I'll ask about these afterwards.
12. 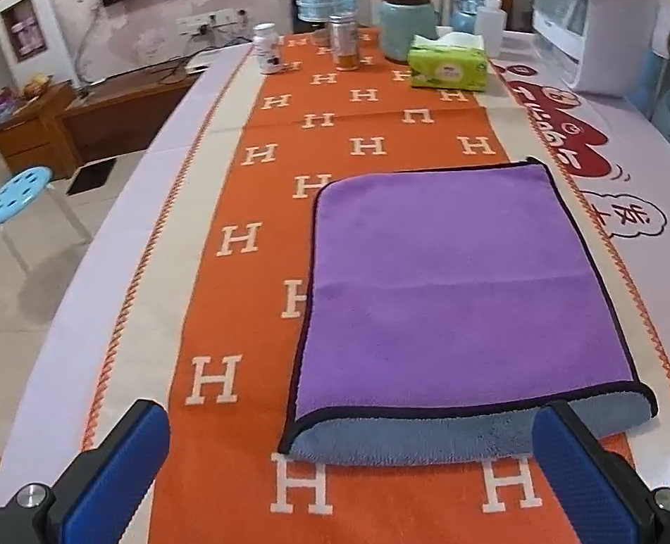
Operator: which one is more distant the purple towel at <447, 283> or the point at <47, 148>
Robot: the point at <47, 148>
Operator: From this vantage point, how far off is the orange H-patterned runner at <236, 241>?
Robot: 47.1 cm
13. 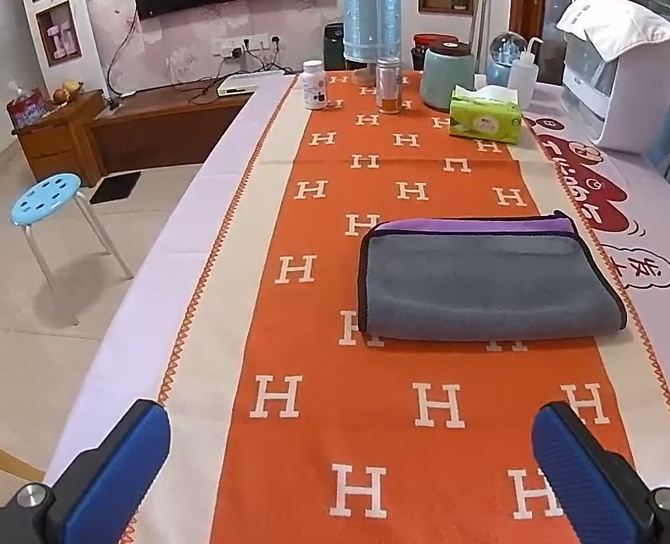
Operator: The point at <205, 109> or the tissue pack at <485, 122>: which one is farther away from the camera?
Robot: the point at <205, 109>
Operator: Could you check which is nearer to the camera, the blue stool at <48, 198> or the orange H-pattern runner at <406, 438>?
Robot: the orange H-pattern runner
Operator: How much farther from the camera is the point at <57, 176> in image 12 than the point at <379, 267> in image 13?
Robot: 170.2 cm
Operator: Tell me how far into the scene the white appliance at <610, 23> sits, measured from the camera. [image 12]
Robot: 53.9 cm
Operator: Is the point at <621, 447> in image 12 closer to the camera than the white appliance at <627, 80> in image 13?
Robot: yes
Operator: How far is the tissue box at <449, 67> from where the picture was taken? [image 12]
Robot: 65.3 cm
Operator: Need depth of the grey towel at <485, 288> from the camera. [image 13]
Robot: 46.2 cm
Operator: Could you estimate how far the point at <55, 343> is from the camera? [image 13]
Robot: 143.8 cm
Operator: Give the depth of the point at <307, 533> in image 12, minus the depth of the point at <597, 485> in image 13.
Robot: 18.9 cm
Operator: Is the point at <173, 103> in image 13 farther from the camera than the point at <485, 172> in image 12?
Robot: yes
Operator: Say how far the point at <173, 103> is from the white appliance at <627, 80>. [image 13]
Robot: 214.9 cm
